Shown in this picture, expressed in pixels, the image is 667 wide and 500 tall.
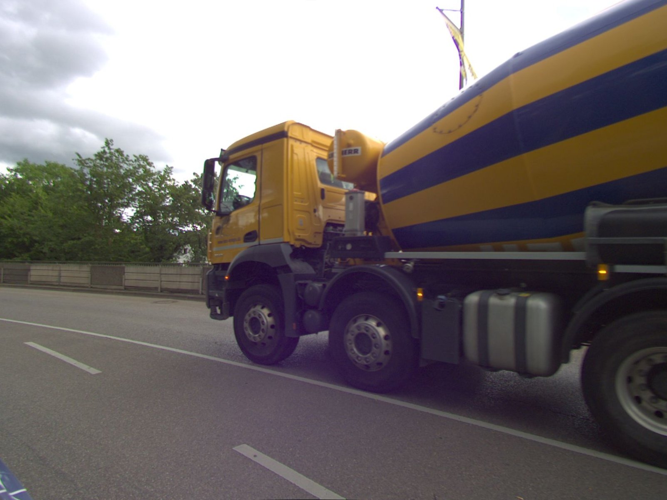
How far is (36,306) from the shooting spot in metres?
12.4

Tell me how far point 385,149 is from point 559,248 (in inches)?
105

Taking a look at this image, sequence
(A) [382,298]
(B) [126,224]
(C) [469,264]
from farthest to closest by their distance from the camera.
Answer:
(B) [126,224] > (A) [382,298] > (C) [469,264]

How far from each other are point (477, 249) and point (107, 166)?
26.9 meters

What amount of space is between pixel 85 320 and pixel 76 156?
2148 cm

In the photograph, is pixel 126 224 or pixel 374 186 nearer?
pixel 374 186

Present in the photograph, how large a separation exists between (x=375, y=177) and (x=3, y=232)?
31.0 meters

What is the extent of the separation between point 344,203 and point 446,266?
1336 mm

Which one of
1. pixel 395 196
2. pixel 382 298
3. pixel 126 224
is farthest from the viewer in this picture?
pixel 126 224

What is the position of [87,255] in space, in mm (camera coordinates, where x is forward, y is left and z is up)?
(28056, 17032, -355)

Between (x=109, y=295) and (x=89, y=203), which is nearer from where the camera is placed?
(x=109, y=295)

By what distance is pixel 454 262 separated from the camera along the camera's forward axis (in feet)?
15.0

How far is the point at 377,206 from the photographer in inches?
206

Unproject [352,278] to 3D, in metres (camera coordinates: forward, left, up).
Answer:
(4.57, -0.21, -0.31)

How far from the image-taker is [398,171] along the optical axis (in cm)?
549

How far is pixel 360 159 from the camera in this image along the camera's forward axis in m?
4.98

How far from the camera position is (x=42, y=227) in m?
24.3

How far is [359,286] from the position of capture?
456 cm

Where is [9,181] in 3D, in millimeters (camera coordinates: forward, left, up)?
(35666, 28787, 5933)

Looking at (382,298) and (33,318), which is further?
(33,318)

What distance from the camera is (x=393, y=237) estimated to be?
5.56 m

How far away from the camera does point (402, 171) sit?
234 inches

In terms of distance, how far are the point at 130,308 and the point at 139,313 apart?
116 cm
